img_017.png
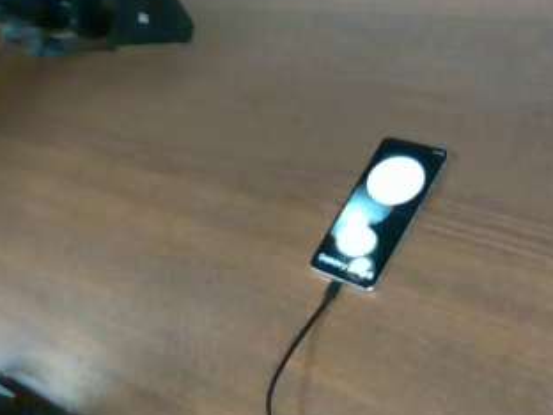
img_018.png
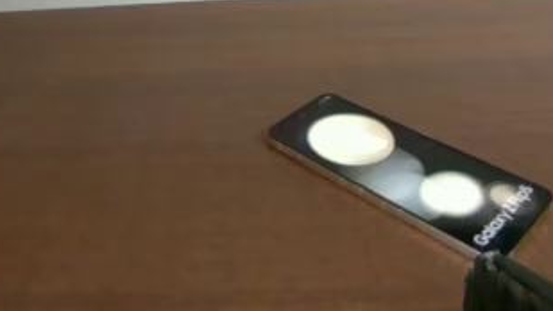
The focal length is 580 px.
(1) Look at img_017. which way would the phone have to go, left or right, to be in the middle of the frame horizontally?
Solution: left
